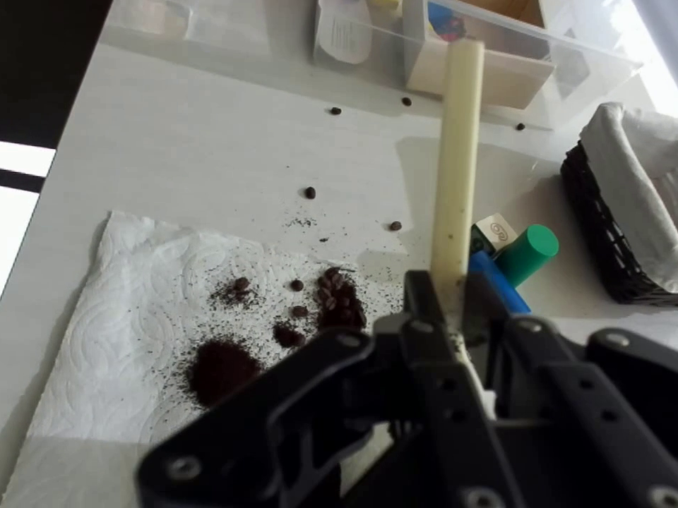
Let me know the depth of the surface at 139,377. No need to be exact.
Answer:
306 mm.
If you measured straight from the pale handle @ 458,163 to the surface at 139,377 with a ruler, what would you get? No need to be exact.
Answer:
235 mm.
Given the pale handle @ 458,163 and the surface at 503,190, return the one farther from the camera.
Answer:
The surface at 503,190.
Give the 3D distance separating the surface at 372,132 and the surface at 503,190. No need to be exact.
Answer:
138 mm.
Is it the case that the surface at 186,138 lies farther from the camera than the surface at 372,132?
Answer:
No.
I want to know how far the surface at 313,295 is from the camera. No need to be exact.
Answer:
369 mm.
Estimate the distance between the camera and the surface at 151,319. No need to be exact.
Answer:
326 mm.
